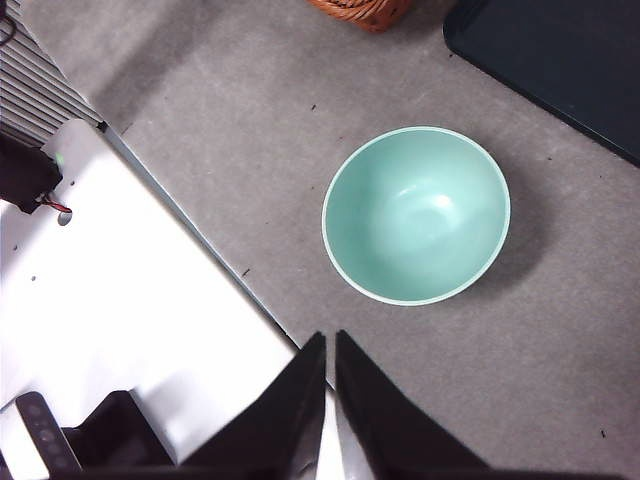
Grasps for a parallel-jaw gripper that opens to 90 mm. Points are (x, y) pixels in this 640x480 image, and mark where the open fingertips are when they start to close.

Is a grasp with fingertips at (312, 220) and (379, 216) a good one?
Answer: Yes

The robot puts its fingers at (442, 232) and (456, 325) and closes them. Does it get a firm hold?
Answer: Yes

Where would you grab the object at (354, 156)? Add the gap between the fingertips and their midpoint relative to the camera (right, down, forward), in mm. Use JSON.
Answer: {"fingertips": [[420, 220], [522, 201]], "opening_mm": 65, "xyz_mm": [94, -18, 300]}

